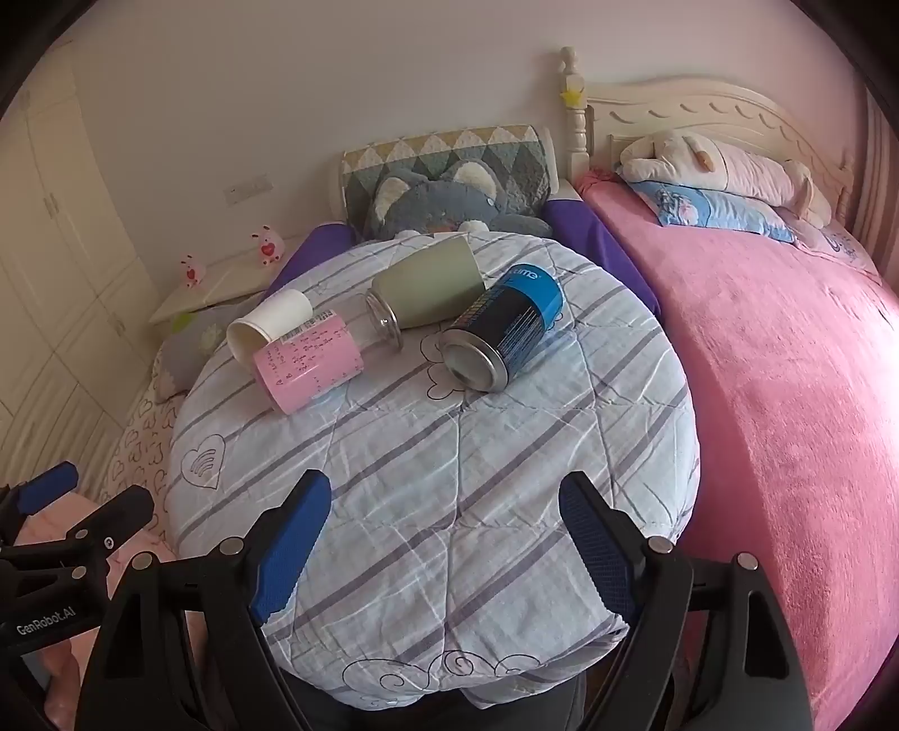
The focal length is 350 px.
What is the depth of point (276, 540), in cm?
7.4
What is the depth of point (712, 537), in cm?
37.7
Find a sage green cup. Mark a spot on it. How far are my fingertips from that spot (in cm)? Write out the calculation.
Where the fingertips would meet: at (446, 480), depth ≈ 12.9 cm
Sage green cup: at (432, 285), depth ≈ 31.4 cm
Ahead = object depth - fingertip depth = 31.4 - 12.9 = 18.5 cm
Right of the fingertips ≈ -1.1 cm
Down from the fingertips ≈ -12.9 cm
Total distance = √(ahead² + right² + down²) = √(18.5² + (-1.1)² + (-12.9)²) = 22.6 cm
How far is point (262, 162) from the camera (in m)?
1.044
